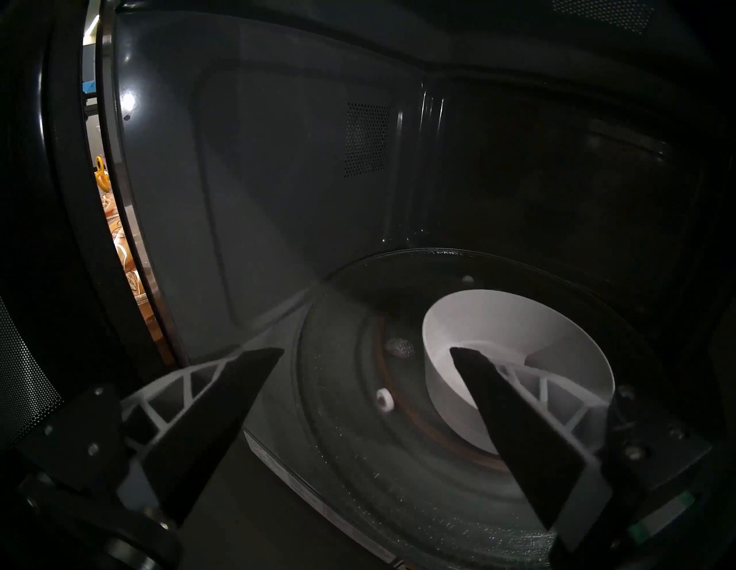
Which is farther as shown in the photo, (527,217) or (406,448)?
(527,217)

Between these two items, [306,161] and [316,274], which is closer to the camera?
[306,161]

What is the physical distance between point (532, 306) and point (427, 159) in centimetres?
24.1

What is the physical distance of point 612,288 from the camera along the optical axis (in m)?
0.297

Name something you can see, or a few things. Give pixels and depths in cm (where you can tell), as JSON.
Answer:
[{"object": "white bowl", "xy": [517, 350], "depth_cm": 20.9}, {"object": "glass turntable", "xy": [343, 398]}]

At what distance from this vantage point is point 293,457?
0.506 ft

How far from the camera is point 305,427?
0.164 meters

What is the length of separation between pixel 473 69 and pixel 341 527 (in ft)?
1.292

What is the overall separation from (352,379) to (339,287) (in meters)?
0.111

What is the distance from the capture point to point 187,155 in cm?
13.8

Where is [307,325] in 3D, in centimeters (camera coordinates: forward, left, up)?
(23.0, 4.7, -3.8)

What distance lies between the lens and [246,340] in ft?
0.732

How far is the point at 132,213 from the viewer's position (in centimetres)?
12.7

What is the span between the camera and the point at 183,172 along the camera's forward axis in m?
0.140

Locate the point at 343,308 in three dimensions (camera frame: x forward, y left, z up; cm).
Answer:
(25.8, 1.9, -2.7)

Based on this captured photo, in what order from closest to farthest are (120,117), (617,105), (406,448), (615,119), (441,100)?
(120,117), (406,448), (617,105), (615,119), (441,100)

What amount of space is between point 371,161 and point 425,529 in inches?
11.76

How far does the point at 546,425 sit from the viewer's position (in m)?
0.061
